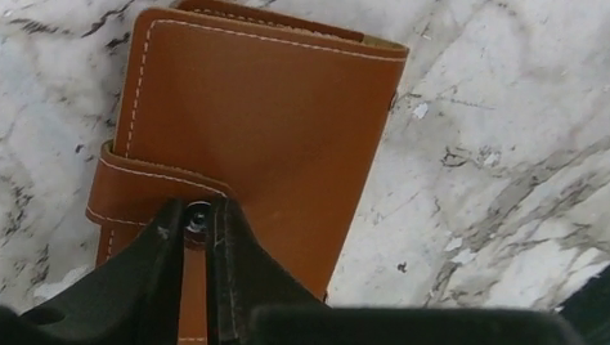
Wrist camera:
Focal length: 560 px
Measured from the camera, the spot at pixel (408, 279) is 23 centimeters away.
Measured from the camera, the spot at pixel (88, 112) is 14 centimeters away.
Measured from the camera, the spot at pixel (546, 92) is 23 centimeters away.
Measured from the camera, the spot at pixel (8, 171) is 14 centimeters away.
